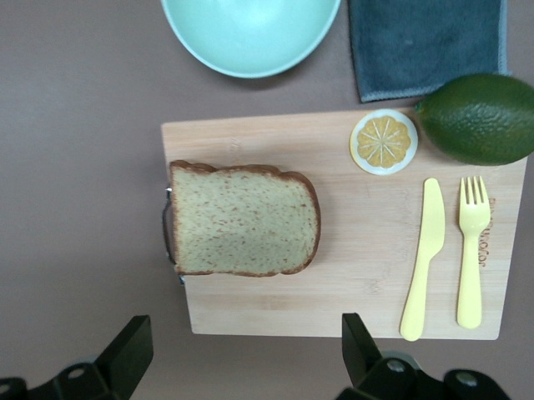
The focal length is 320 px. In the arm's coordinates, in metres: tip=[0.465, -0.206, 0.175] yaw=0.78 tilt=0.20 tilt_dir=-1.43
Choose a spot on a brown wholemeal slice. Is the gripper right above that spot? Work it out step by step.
Brown wholemeal slice: at (244, 219)
Spot straight below the gripper: (274, 221)
Gap right in the picture ≈ -0.029 m
Gap up in the picture ≈ 0.001 m
Picture right, in the arm's axes = (cos(yaw), sin(yaw)) = (cos(0.78), sin(0.78)) = (0.711, 0.703)
Picture up, in the arm's axes = (-sin(yaw), cos(yaw)) = (-0.703, 0.711)
Move = gap right × picture right + gap up × picture up = -0.029 × (0.711, 0.703) + 0.001 × (-0.703, 0.711) = (-0.021, -0.020) m
New position = tip + move = (0.465, -0.206) + (-0.021, -0.020) = (0.444, -0.226) m
Distance to move = √((-0.021)² + (-0.020)²) = 0.029 m
Lined up (within 0.02 m)? 0.029 ≥ 0.02, so no
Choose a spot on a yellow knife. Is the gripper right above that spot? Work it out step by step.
Yellow knife: at (423, 258)
Spot straight below the gripper: (274, 221)
Gap right in the picture ≈ 0.144 m
Gap up in the picture ≈ -0.038 m
Picture right, in the arm's axes = (cos(yaw), sin(yaw)) = (cos(0.78), sin(0.78)) = (0.711, 0.703)
Picture up, in the arm's axes = (-sin(yaw), cos(yaw)) = (-0.703, 0.711)
Move = gap right × picture right + gap up × picture up = 0.144 × (0.711, 0.703) + (-0.038) × (-0.703, 0.711) = (0.129, 0.074) m
New position = tip + move = (0.465, -0.206) + (0.129, 0.074) = (0.594, -0.132) m
Distance to move = √(0.129² + 0.074²) = 0.149 m
Lined up (within 0.02 m)? 0.149 ≥ 0.02, so no
